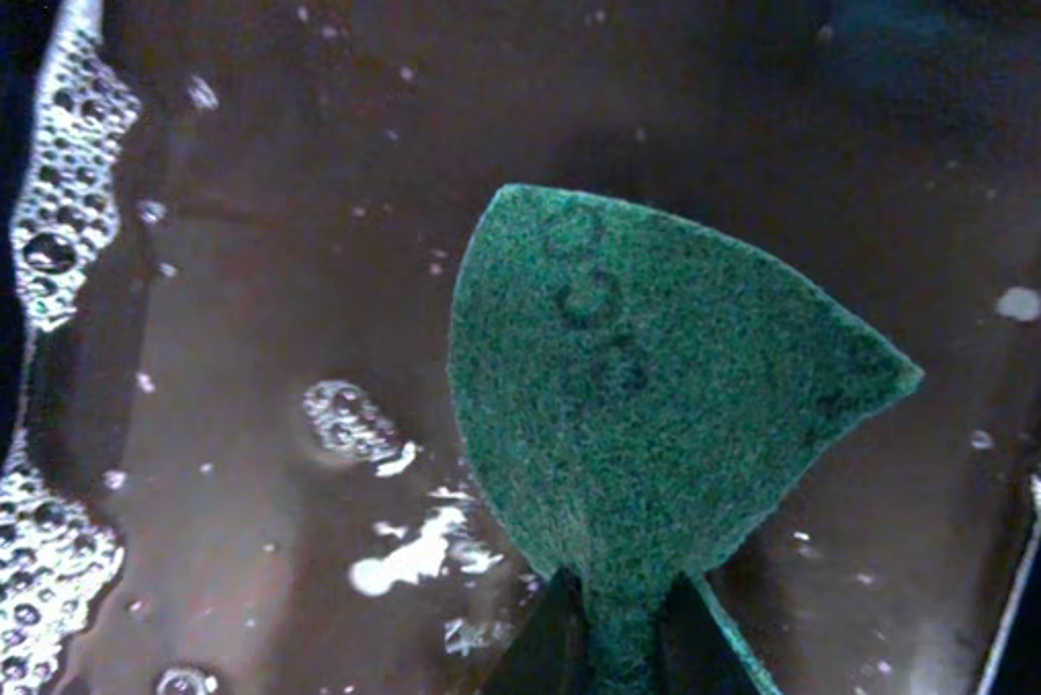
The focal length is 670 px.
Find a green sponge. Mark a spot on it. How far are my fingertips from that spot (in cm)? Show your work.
Where the fingertips would meet: pixel (613, 606), depth: about 9.5 cm
Green sponge: pixel (646, 390), depth: about 8.6 cm
Ahead = object depth - fingertip depth = 8.6 - 9.5 = -0.9 cm
Right of the fingertips: about 0.4 cm
Down from the fingertips: about -3.1 cm
Straight-line distance = sqrt(ahead^2 + right^2 + down^2) = sqrt((-0.9)^2 + 0.4^2 + (-3.1)^2) = 3.3 cm
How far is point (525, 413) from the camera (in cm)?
9.1
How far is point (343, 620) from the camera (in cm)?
12.2
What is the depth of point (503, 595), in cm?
12.1
